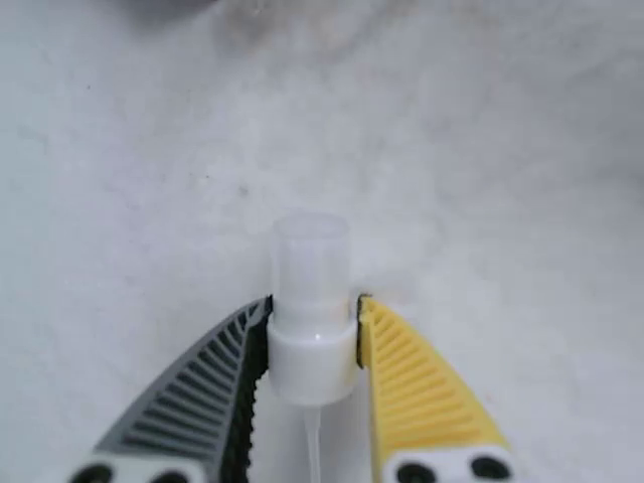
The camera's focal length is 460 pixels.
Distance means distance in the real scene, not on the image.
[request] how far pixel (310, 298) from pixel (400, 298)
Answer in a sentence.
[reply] My estimate is 4.0 cm.
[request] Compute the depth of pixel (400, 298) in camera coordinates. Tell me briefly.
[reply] Looks like 14.0 cm.
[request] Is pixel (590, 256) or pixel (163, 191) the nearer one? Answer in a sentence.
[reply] It's pixel (590, 256).
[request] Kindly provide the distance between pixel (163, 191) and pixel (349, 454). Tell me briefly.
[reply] 11.0 cm or so.
